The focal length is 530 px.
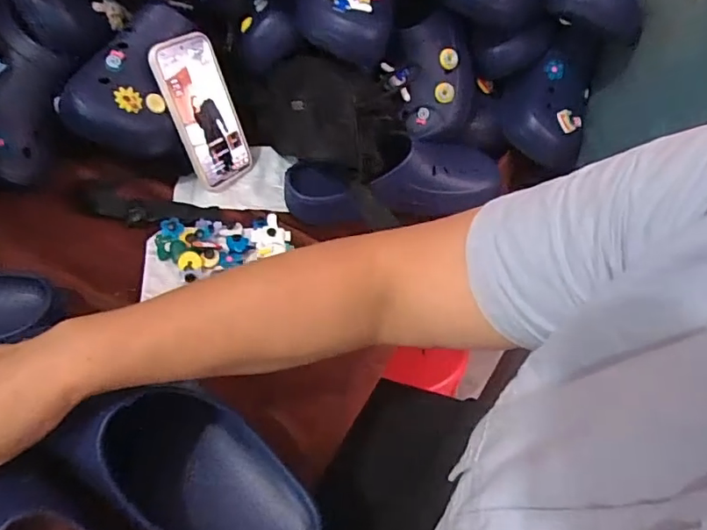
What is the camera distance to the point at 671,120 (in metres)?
0.553

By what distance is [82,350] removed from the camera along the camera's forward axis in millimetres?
335

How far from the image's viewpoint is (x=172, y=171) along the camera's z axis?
0.675 m

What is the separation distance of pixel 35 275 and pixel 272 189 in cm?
27.4

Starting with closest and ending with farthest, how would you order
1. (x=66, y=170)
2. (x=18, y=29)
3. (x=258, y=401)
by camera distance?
1. (x=258, y=401)
2. (x=18, y=29)
3. (x=66, y=170)

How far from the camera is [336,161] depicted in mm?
618

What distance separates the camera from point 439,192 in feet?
2.048

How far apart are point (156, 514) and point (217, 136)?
0.411 meters

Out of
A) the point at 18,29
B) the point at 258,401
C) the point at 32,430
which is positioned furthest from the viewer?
the point at 18,29

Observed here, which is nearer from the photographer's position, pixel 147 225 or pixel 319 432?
pixel 319 432

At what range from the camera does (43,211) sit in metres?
0.583

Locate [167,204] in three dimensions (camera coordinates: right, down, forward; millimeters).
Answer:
(-213, -69, 604)

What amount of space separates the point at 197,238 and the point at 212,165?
100mm

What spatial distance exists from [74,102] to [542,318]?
491 mm

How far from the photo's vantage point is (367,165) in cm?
60.3

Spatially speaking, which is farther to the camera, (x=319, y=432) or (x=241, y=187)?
(x=241, y=187)

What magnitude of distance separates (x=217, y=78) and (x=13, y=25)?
0.210 meters

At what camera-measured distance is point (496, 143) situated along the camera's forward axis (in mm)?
753

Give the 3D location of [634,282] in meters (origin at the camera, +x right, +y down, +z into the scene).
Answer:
(0.120, 0.007, 0.225)

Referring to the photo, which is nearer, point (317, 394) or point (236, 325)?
point (236, 325)

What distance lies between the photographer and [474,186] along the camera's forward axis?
63.9 centimetres

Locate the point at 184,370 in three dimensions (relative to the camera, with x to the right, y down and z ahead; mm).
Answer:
(-113, 71, 355)

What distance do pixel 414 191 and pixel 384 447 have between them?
28.5 cm
